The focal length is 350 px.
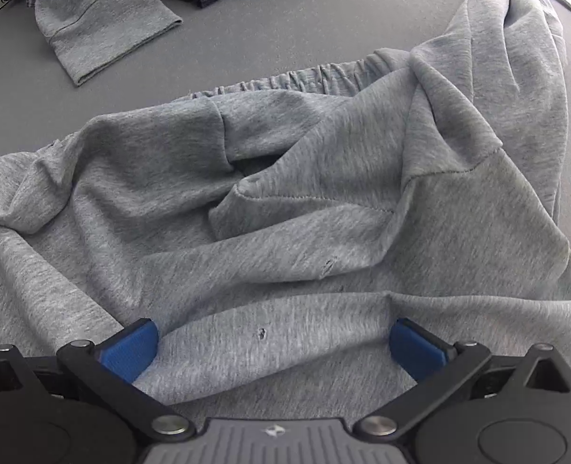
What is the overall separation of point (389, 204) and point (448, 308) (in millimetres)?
52

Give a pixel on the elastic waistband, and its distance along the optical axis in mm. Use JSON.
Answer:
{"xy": [298, 77], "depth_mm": 196}

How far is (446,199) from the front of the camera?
0.441ft

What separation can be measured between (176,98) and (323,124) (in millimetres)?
110

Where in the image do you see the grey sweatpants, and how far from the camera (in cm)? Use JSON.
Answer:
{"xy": [274, 202], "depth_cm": 14.6}

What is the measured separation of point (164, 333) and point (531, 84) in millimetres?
225

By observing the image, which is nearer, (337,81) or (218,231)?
(218,231)

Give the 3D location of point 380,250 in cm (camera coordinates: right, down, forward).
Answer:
(3.9, 0.8, 14.1)

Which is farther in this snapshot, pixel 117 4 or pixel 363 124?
pixel 117 4

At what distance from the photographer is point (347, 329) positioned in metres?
0.134

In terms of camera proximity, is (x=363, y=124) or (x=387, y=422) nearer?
(x=387, y=422)

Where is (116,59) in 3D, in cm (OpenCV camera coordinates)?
(-12.5, -13.1, 22.0)

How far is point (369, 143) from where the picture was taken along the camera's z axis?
15.4 centimetres

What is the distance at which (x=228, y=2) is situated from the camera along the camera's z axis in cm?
24.8

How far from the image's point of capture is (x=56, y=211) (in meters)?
0.137

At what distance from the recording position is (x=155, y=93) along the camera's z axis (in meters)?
0.208

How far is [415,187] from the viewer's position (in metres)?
0.136

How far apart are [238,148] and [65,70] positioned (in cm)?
19.2

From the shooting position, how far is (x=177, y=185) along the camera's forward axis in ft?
0.505
